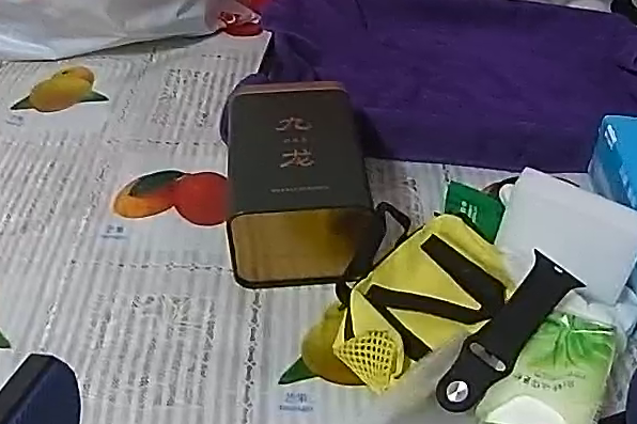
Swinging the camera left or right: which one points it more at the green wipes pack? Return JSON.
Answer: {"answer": "right"}
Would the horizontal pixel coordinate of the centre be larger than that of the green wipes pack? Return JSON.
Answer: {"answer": "no"}
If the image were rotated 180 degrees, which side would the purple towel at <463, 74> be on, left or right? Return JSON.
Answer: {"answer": "left"}
